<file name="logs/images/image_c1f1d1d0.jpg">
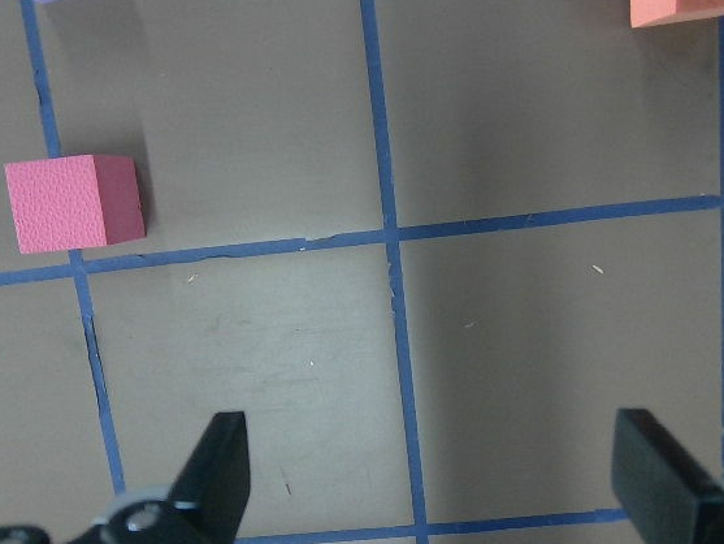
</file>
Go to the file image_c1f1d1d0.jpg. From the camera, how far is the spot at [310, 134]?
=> 43.6 centimeters
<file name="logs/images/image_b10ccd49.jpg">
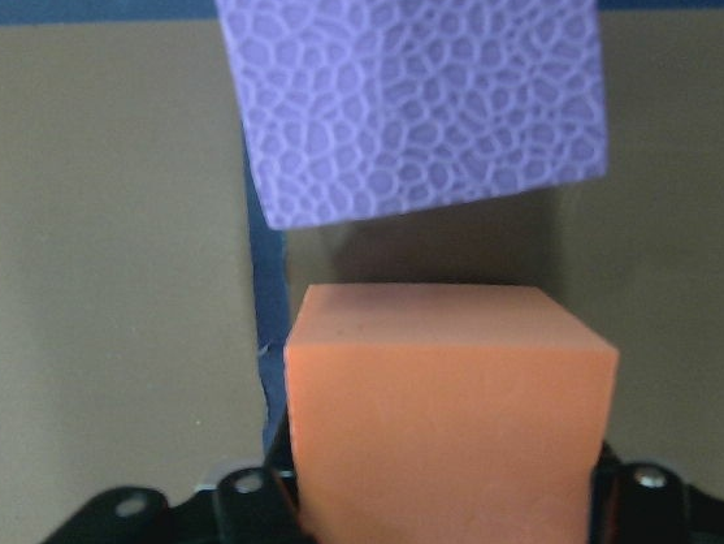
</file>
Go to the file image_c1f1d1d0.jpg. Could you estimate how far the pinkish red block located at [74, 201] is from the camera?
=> 39.7 centimeters
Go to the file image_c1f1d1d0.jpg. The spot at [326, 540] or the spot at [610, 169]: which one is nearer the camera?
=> The spot at [610, 169]
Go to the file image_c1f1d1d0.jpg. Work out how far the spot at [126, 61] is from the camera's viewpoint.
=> 43.9 centimeters
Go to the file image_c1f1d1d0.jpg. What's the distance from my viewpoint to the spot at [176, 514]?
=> 10.3 centimeters
